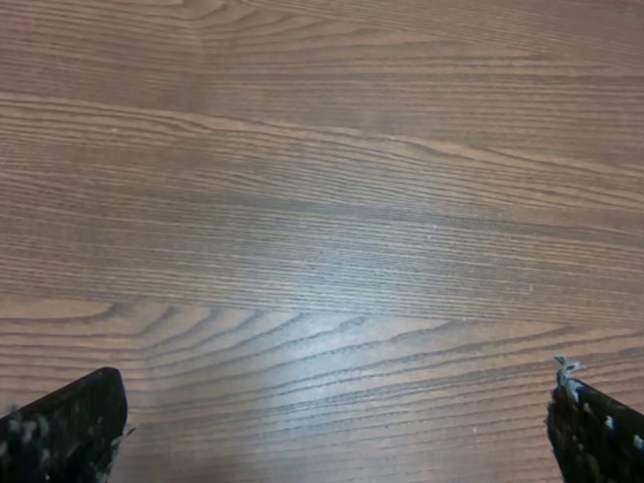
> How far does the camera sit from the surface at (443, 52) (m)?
0.426 metres
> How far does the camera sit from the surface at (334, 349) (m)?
0.326 metres
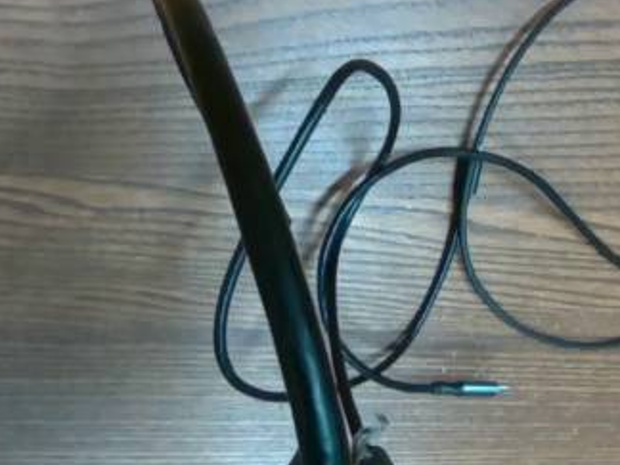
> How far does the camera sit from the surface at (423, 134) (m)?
0.324 metres
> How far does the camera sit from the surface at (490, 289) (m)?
0.342 metres
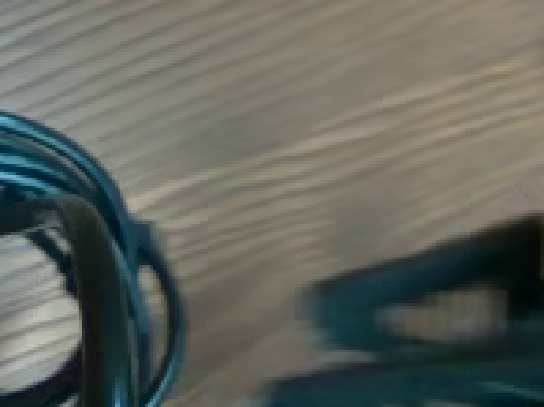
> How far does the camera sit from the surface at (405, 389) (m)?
0.207 metres
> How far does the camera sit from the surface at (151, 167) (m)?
0.413 metres
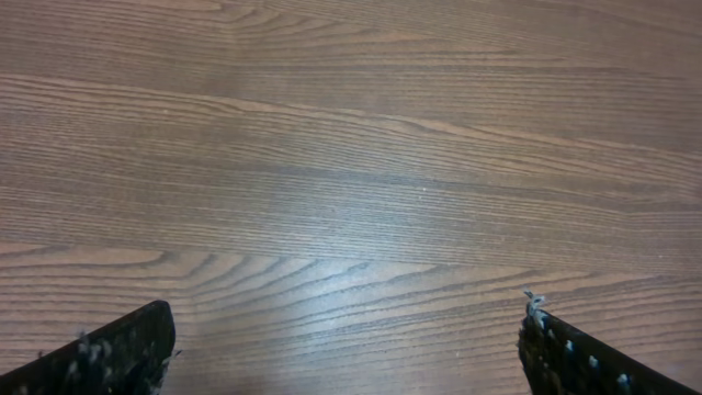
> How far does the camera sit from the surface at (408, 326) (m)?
0.329 metres
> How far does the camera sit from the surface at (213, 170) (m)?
0.341 metres
